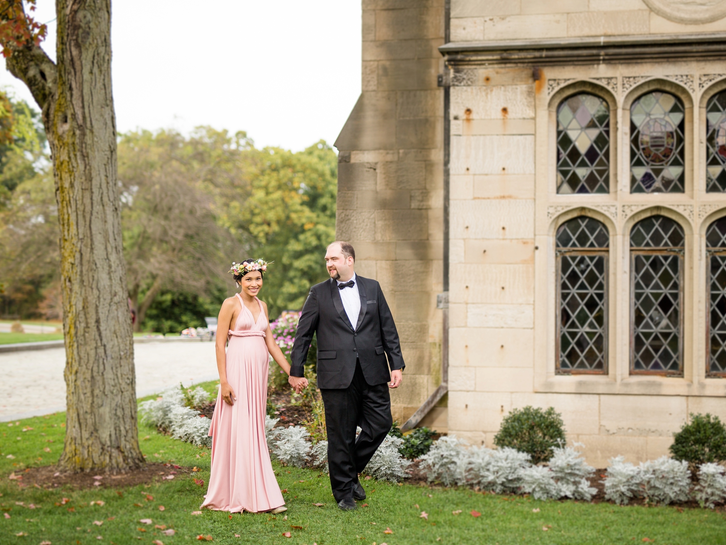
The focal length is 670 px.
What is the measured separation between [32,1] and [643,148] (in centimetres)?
746

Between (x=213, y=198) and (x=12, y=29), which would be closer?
(x=12, y=29)

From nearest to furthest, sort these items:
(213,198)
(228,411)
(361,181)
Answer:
(228,411) → (361,181) → (213,198)

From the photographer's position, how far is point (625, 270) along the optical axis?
7.03 metres

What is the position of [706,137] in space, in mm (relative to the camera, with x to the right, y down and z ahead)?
(3647, -1428, 7062)

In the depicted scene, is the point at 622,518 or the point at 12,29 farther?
the point at 12,29

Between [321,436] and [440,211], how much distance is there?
9.83ft

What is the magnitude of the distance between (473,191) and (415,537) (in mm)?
3729

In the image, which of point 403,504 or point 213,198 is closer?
point 403,504

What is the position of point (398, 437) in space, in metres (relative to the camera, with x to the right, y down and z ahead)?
(0.39, 1.80, 7.33)

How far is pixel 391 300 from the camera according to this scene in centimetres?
825

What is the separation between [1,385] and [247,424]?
10.2 m

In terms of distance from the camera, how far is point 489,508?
5685 millimetres

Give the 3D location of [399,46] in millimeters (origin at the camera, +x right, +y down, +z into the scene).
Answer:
(456, -2800, 8305)

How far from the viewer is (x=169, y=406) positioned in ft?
30.4

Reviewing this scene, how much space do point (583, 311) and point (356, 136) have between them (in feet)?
11.3

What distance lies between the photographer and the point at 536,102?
7194 mm

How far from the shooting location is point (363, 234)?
830cm

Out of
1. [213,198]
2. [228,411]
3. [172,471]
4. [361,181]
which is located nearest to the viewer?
[228,411]

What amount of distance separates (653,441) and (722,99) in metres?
3.67

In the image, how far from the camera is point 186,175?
3262cm

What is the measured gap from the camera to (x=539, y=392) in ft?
23.2

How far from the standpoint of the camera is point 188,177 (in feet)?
108
